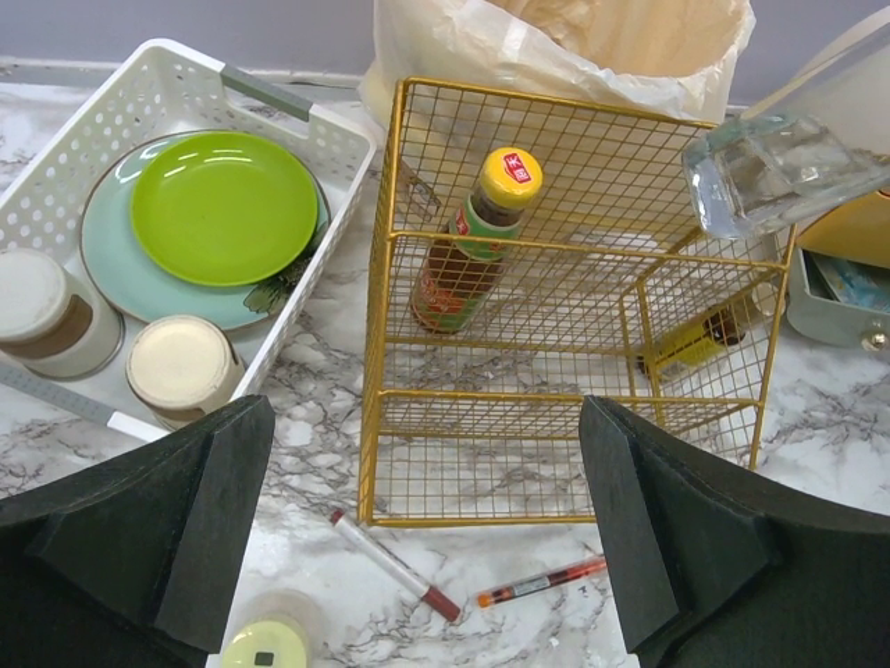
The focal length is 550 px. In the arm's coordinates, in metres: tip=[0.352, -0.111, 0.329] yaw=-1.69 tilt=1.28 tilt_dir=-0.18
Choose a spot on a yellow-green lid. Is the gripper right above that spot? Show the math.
Yellow-green lid: pixel (267, 643)
Spot straight below the gripper: (369, 494)
Offset right in the picture ≈ -0.050 m
Offset up in the picture ≈ -0.079 m
Picture right, in the arm's axes = (cos(yaw), sin(yaw)) = (cos(-1.69), sin(-1.69)) = (-0.119, -0.993)
Picture up, in the arm's axes = (-sin(yaw), cos(yaw)) = (0.993, -0.119)
Move = offset right · picture right + offset up · picture up = -0.050 · (-0.119, -0.993) + (-0.079) · (0.993, -0.119) = (-0.072, 0.059) m
Goal = tip + move = (0.352, -0.111) + (-0.072, 0.059) = (0.280, -0.052) m
Length of the move = √((-0.072)² + 0.059²) = 0.093 m
Lined up (within 0.02 m)? 0.093 ≥ 0.02, so no
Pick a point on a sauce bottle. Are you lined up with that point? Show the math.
Sauce bottle: pixel (462, 270)
Spot straight below the gripper: (369, 494)
Offset right in the picture ≈ 0.048 m
Offset up in the picture ≈ 0.136 m
Picture right, in the arm's axes = (cos(yaw), sin(yaw)) = (cos(-1.69), sin(-1.69)) = (-0.119, -0.993)
Picture up, in the arm's axes = (-sin(yaw), cos(yaw)) = (0.993, -0.119)
Move = offset right · picture right + offset up · picture up = 0.048 · (-0.119, -0.993) + 0.136 · (0.993, -0.119) = (0.129, -0.064) m
Goal = tip + move = (0.352, -0.111) + (0.129, -0.064) = (0.481, -0.175) m
Length of the move = √(0.129² + (-0.064)²) = 0.144 m
Lined up (within 0.02 m)? 0.144 ≥ 0.02, so no
